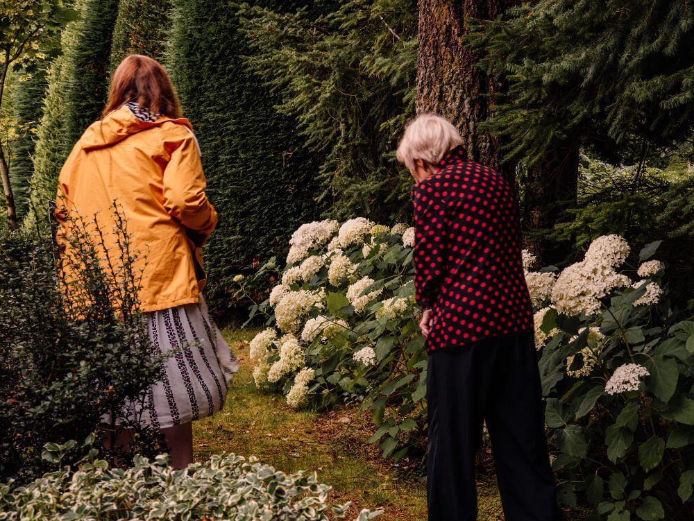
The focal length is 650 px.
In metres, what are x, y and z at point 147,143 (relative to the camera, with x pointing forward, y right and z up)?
(3.05, -0.94, 0.55)

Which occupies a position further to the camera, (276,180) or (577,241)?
(276,180)

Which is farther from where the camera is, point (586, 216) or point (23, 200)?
point (23, 200)

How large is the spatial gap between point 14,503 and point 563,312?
7.61 ft

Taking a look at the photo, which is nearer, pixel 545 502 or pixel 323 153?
pixel 545 502

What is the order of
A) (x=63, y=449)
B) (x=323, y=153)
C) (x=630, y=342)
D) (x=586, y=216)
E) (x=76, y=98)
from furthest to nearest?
(x=76, y=98)
(x=323, y=153)
(x=586, y=216)
(x=630, y=342)
(x=63, y=449)

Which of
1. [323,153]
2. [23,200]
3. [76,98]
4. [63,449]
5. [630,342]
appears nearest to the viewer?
[63,449]

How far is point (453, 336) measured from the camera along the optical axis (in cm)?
246

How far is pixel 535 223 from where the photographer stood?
4501 millimetres

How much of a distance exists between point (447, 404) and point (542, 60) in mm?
2100

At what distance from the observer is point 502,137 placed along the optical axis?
4.08 m

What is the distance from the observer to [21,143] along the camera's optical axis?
1710 cm

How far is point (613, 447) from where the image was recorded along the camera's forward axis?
271 cm

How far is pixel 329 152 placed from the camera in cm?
739

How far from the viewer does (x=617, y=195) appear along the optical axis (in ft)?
12.6

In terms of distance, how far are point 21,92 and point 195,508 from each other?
1777 cm

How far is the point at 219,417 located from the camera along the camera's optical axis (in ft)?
16.9

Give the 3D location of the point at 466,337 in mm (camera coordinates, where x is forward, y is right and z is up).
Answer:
(2437, 447, -289)

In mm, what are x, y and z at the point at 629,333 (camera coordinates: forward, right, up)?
(2798, 1218, -314)

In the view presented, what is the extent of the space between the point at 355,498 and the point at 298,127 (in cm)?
443

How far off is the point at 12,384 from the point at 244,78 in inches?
229

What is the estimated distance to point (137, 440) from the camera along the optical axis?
2666 millimetres

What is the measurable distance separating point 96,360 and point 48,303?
298 millimetres
